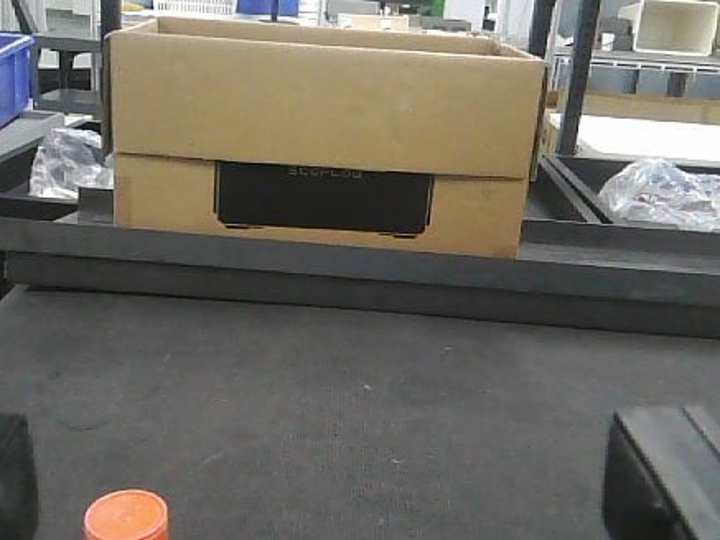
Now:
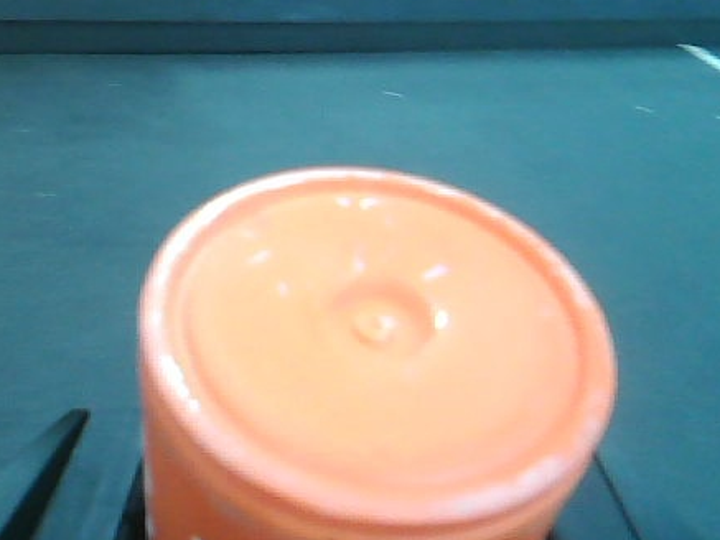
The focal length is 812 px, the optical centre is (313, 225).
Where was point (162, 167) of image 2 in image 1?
[507, 441]
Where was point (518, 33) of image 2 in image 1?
out of view
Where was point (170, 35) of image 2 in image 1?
[504, 302]
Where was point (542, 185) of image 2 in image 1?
out of view
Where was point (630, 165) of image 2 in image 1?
out of view
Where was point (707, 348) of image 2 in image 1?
out of view
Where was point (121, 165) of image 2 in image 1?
[464, 434]
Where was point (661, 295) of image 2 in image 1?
out of view
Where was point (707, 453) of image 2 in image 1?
out of view
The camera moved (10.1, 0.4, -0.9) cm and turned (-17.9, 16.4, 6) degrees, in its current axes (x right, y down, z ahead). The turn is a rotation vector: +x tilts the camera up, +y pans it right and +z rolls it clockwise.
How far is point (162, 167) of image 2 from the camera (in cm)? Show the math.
In image 1: (507, 441)
Lens distortion: small
With the camera's turn undone = (507, 441) rotated by (17.9, -16.4, -6) degrees = (275, 171)
Disparity in x = 275 - 162 = 113 px
Pixels from centre = 275 - 313 = -38 px
Depth = (focal length * move right - pixels from centre * move ahead) / disparity = (812 * 10.1 - (-38) * (-0.9)) / 113 = (8201.2 - 34.2) / 113 = 8167 / 113 = 72.3 cm
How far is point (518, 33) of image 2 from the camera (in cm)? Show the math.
In image 1: out of view, so can't triangulate
Depth by eye ≈ 100.9 cm
